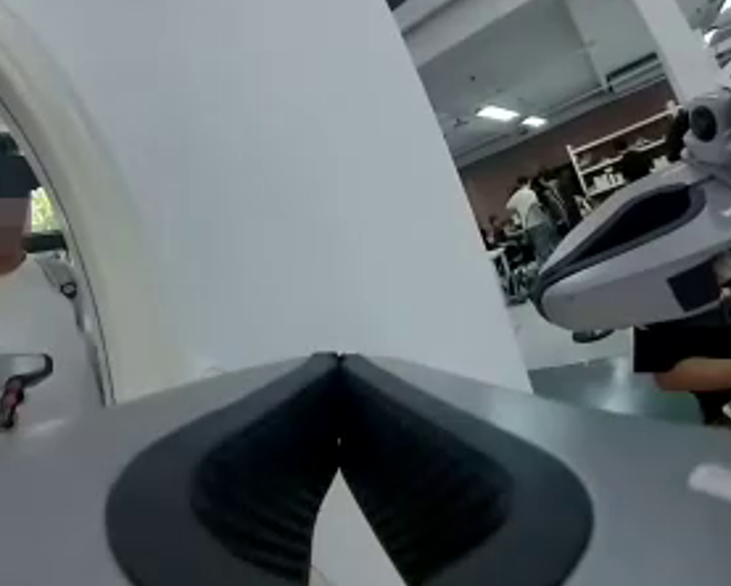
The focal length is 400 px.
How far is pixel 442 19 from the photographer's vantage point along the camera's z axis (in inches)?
91.77

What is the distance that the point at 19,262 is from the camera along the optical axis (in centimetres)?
23.1

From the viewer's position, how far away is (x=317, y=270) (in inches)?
18.72

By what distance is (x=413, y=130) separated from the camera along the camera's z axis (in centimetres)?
77.9

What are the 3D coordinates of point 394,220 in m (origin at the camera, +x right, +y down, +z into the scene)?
(0.048, -0.115, 0.636)

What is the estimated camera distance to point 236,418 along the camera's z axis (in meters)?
0.08

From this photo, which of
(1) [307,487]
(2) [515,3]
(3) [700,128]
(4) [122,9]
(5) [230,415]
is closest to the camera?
(5) [230,415]

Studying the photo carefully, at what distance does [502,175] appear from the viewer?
209.06 inches

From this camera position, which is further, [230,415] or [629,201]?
[629,201]

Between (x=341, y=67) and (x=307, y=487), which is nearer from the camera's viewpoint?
(x=307, y=487)

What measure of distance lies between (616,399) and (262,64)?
2.76m

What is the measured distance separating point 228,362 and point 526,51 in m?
3.73

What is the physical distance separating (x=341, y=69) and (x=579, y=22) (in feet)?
10.40

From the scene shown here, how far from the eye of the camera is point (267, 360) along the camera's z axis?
40.2 cm

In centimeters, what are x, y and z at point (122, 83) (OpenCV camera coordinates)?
(-22.8, -18.4, 29.4)

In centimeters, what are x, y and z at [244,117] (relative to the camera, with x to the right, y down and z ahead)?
(-14.1, -19.7, 41.2)

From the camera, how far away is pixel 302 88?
0.51 meters

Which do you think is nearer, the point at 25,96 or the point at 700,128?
the point at 700,128

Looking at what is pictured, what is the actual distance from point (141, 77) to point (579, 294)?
0.40 meters

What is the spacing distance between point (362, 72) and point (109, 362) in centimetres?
64.3

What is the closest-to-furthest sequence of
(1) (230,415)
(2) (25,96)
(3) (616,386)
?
(1) (230,415)
(2) (25,96)
(3) (616,386)

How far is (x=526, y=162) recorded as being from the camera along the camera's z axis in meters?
5.21

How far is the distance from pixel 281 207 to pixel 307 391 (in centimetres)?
36.8
